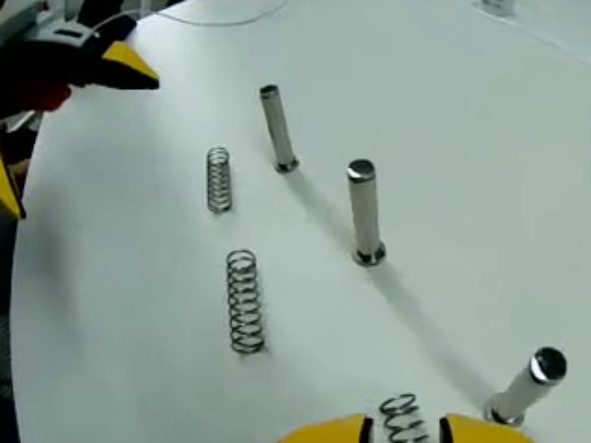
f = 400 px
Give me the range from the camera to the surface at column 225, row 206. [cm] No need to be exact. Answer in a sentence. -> Measured from the camera, the surface at column 225, row 206 is 24cm away.
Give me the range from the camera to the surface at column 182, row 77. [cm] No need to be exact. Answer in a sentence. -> Measured from the camera, the surface at column 182, row 77 is 41cm away.
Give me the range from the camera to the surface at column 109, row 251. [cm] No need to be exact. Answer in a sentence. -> Measured from the camera, the surface at column 109, row 251 is 24cm away.
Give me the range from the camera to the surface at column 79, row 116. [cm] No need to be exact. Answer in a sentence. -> Measured from the camera, the surface at column 79, row 116 is 41cm away.
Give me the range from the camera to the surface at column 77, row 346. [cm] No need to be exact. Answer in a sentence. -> Measured from the camera, the surface at column 77, row 346 is 20cm away.
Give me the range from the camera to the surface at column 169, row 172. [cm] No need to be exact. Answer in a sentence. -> Measured from the camera, the surface at column 169, row 172 is 28cm away.
